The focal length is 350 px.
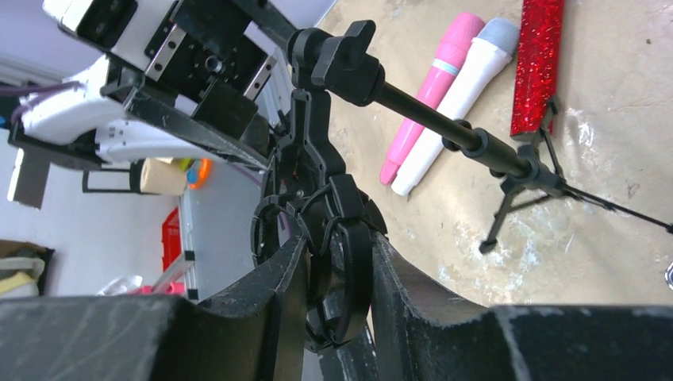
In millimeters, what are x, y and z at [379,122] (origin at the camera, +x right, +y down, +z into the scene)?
(57, -112, 534)

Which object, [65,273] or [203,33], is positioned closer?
[203,33]

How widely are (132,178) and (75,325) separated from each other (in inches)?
100.37

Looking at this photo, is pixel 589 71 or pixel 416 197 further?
pixel 416 197

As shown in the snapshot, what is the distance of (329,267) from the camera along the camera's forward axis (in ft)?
0.449

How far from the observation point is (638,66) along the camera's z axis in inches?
12.38

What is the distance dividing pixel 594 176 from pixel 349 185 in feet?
0.975

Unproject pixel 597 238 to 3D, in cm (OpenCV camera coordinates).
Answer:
(23.6, 4.0, 31.6)

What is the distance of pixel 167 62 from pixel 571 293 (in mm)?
409

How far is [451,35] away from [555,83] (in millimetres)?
135

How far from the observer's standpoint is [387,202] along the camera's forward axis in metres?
0.498

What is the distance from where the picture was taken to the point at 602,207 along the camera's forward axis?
12.47 inches

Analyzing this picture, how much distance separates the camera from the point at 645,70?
31.0 cm

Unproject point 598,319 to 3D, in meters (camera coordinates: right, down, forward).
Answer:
(0.025, 0.012, 0.033)

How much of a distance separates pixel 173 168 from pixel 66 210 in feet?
6.549

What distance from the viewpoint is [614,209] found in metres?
0.310

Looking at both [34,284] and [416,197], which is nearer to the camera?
[416,197]

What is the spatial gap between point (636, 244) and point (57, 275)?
9.397 ft

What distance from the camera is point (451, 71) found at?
0.420m

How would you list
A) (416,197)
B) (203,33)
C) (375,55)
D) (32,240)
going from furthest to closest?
(32,240) > (375,55) > (416,197) > (203,33)

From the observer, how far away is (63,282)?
2.197 m

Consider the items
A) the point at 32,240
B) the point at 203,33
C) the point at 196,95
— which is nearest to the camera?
the point at 203,33

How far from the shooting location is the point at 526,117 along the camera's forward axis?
343mm
